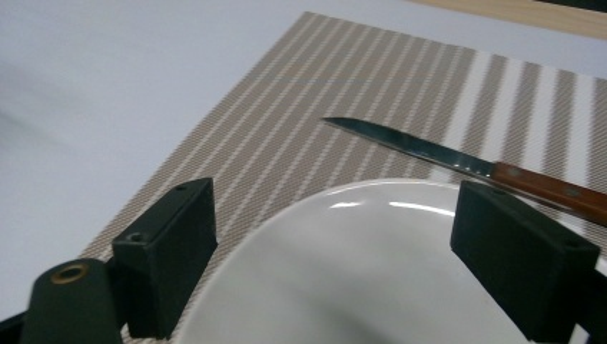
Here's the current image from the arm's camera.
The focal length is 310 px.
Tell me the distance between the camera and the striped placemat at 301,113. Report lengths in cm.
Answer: 21.3
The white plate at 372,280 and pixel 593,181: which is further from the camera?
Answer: pixel 593,181
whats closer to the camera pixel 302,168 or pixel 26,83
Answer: pixel 302,168
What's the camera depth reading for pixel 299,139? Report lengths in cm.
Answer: 20.1
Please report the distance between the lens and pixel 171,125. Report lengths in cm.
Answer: 21.5
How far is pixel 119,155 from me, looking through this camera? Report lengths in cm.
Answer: 20.4
